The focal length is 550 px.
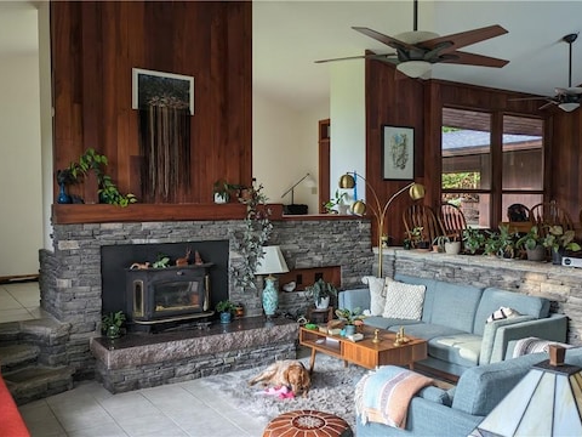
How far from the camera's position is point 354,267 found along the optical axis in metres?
7.08

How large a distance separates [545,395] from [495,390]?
1.33 m

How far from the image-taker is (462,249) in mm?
6483

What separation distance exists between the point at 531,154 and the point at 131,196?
22.2ft

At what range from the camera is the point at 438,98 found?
7760 millimetres

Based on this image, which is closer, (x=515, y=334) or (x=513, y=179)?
(x=515, y=334)

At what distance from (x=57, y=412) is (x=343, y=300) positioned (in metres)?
3.10

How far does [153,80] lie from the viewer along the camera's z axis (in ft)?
18.6

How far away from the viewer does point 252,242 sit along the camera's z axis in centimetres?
606

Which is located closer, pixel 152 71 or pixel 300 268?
pixel 152 71

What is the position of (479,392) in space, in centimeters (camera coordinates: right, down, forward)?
(88, 82, 256)

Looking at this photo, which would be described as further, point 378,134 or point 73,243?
point 378,134

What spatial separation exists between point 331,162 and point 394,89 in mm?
1306

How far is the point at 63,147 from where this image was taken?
17.3 feet

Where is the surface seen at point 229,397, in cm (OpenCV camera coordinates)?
(-51, 149, 465)

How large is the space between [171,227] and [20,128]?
11.9 ft

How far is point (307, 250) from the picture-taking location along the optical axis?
22.0 ft

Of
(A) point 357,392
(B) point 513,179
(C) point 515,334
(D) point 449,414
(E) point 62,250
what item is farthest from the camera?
(B) point 513,179

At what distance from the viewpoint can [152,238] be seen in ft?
18.1

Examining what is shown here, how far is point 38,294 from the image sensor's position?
6.72m

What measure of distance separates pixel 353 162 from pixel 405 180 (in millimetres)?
807

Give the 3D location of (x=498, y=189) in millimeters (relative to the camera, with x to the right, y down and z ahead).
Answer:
(3290, -451, 8624)

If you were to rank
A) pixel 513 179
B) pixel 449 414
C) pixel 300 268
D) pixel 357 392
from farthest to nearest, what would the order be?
1. pixel 513 179
2. pixel 300 268
3. pixel 357 392
4. pixel 449 414
